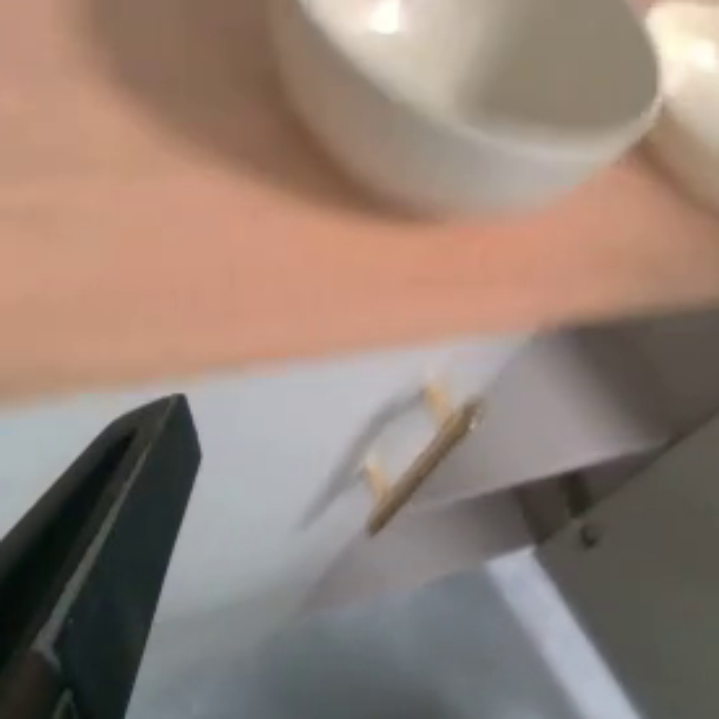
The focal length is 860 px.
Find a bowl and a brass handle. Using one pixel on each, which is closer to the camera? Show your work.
Bowl: at (472, 82), depth ≈ 34.5 cm
Brass handle: at (457, 420), depth ≈ 43.1 cm
Compare the depths: 34.5 < 43.1
Answer: bowl
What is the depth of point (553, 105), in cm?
33.0
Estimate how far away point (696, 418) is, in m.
0.83
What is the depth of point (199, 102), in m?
0.28
